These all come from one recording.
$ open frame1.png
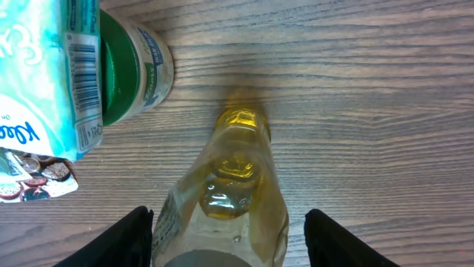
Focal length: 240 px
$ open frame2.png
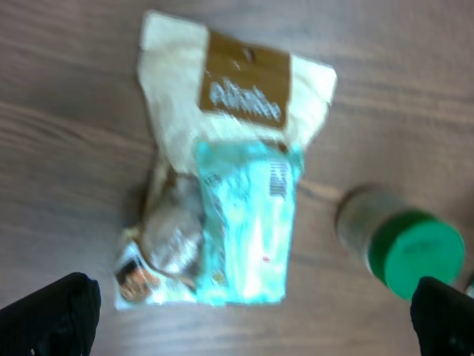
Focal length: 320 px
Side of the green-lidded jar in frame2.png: right.
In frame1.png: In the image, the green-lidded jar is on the left.
